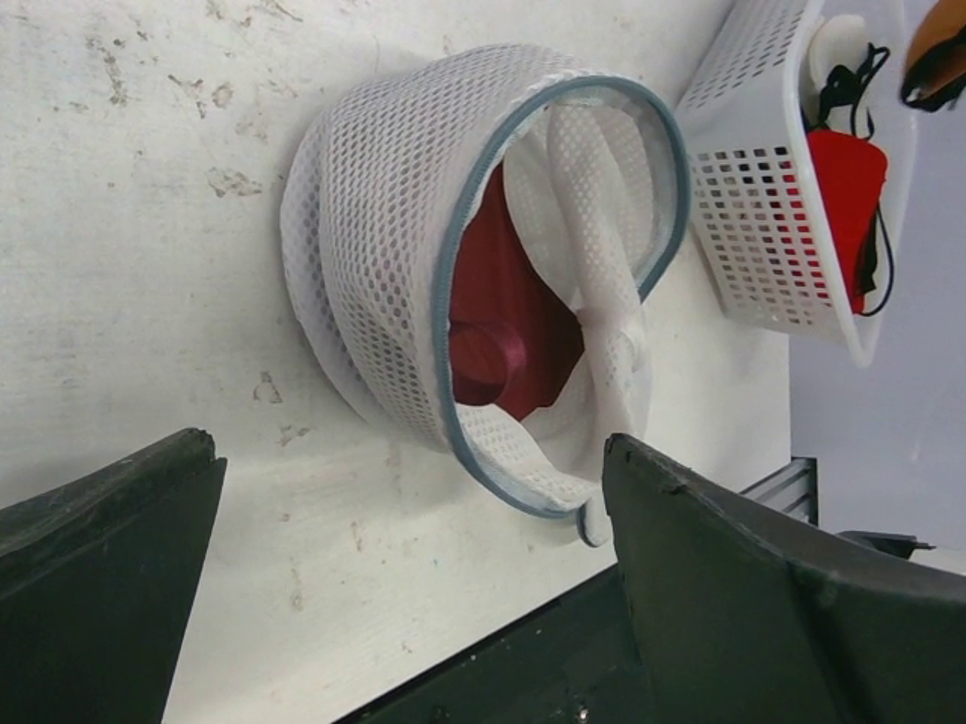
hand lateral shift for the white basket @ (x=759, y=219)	Right by 9.2 inches
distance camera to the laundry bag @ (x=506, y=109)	6.5 inches
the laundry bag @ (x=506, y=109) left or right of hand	Right
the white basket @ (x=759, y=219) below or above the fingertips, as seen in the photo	Above
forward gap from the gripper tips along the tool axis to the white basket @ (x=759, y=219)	11.5 inches
